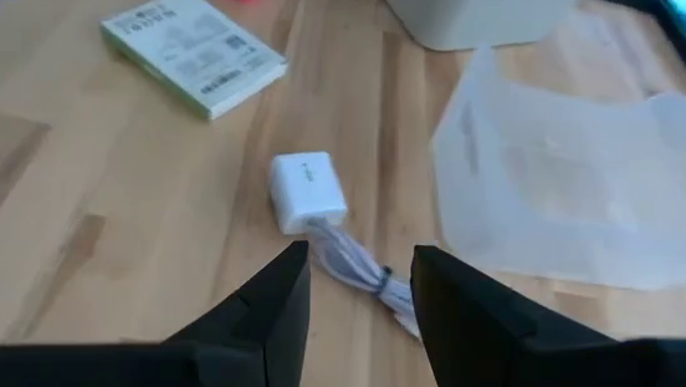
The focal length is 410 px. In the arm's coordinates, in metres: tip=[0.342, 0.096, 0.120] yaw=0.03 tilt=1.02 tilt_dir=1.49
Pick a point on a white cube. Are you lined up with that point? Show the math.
White cube: at (303, 191)
Where the gripper would land if lowered vertically: (303, 373)
Gap right in the picture ~ -0.007 m
Gap up in the picture ~ 0.097 m
Picture right, in the arm's axes = (cos(yaw), sin(yaw)) = (cos(0.03), sin(0.03)) = (1.000, 0.030)
Picture up, in the arm's axes = (-sin(yaw), cos(yaw)) = (-0.030, 1.000)
Move = gap right * picture right + gap up * picture up = -0.007 * (1.000, 0.030) + 0.097 * (-0.030, 1.000) = (-0.010, 0.097) m
Goal = tip + move = (0.342, 0.096) + (-0.010, 0.097) = (0.332, 0.193) m
Distance to move = sqrt((-0.010)**2 + 0.097**2) = 0.098 m
Lined up (within 0.02 m)? 0.098 >= 0.02, so no
